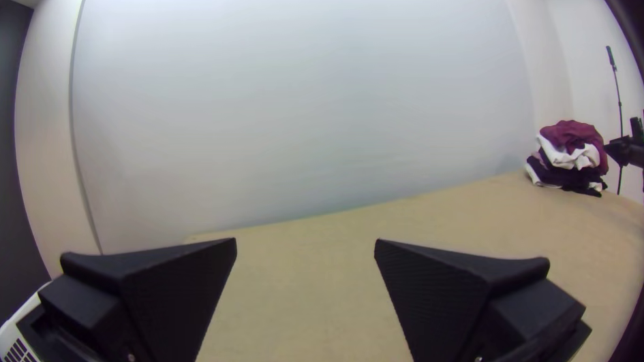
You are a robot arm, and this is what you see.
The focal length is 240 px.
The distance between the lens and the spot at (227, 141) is 529mm.
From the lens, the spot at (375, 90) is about 586mm away.
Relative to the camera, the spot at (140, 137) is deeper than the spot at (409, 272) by 390mm.
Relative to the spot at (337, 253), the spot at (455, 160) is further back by 340mm.
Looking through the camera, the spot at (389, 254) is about 96mm away.
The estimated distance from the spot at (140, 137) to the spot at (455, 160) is 940mm.
